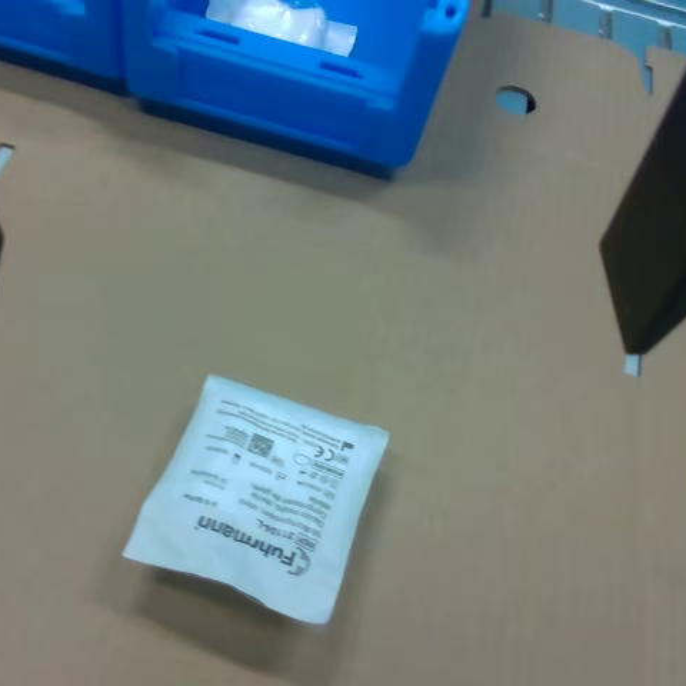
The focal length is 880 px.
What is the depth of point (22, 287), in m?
0.382
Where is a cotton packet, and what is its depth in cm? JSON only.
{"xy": [253, 508], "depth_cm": 30.6}
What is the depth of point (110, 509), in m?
0.328
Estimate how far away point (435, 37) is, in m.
0.362
